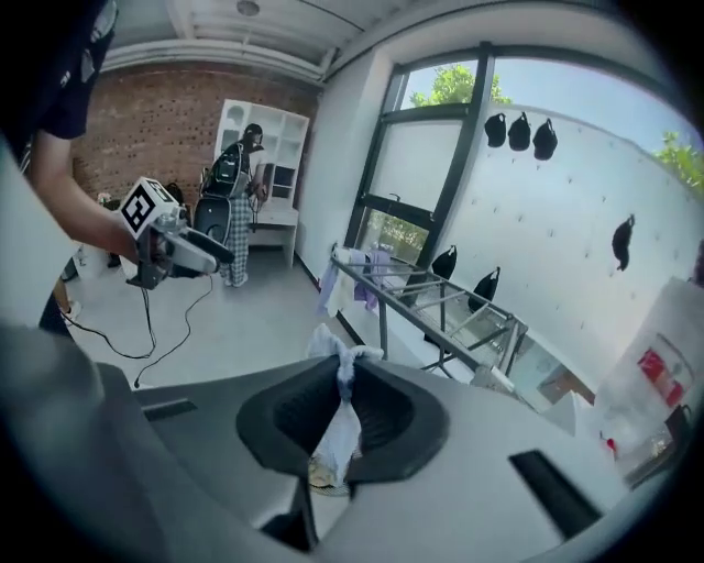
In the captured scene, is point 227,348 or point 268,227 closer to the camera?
point 227,348

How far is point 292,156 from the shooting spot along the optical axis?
1.763 meters

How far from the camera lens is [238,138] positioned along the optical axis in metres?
1.311

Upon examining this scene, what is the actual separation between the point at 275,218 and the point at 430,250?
160.4cm

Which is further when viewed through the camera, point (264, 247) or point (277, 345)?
point (264, 247)

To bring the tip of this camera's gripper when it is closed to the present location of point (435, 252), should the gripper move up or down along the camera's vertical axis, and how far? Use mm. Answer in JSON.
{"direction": "up", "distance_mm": 228}

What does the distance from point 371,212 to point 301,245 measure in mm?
1095

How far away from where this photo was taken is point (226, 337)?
3.375 ft

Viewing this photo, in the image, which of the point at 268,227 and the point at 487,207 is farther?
the point at 268,227

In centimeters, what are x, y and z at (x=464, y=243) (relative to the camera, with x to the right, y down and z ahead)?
(74.6, -22.0, 92.9)

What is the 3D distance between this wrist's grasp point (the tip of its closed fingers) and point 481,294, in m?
1.066

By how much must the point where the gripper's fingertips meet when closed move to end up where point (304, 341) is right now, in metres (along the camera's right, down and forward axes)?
(-0.338, 0.444, 1.121)

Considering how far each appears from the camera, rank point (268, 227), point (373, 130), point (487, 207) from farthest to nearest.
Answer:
1. point (268, 227)
2. point (373, 130)
3. point (487, 207)

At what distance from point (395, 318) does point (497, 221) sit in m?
0.909

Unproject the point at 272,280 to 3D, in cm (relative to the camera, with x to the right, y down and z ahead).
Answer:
(-87.0, 3.5, 180.2)

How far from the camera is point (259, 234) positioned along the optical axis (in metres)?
2.240

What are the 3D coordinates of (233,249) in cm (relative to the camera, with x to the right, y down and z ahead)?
(-100.2, -25.2, 127.8)

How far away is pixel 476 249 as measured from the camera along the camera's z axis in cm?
87.0

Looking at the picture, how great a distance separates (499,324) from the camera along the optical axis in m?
0.778

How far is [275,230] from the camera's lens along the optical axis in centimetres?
233.9

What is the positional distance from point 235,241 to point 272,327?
0.795 m

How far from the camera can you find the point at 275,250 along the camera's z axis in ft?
8.208

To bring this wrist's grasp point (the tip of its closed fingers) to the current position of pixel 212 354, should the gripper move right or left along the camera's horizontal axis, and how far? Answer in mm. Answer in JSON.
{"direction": "left", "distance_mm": 906}

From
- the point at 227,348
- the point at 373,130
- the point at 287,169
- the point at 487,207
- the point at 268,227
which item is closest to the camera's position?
the point at 487,207

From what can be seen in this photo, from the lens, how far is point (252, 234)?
7.168 feet

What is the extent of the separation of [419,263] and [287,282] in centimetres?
142.7

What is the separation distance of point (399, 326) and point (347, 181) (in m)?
1.366
